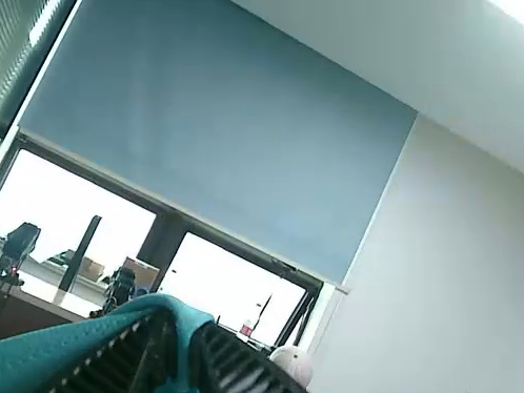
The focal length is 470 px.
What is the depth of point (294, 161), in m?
2.514
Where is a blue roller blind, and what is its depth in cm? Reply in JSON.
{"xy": [207, 138], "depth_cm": 243.9}
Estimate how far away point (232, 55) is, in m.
2.446
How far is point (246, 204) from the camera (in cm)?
248.4
